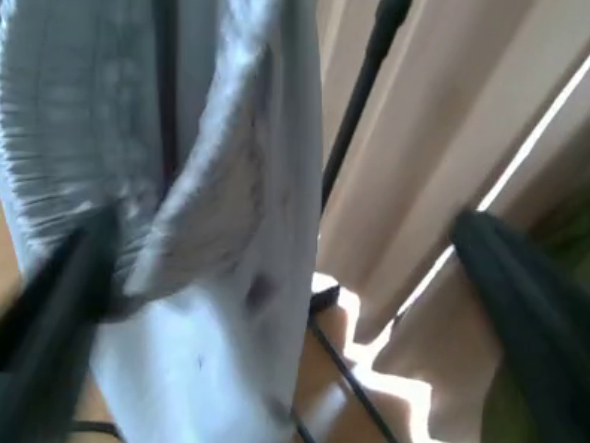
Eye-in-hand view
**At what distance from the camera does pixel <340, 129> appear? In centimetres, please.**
About 95.8 cm

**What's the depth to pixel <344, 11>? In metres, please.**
About 0.775 m

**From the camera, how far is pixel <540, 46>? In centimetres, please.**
About 56.6 cm

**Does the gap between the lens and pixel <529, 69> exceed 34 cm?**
Yes

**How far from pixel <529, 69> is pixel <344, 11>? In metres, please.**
About 0.307 m

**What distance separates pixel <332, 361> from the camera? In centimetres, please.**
About 115.5 cm

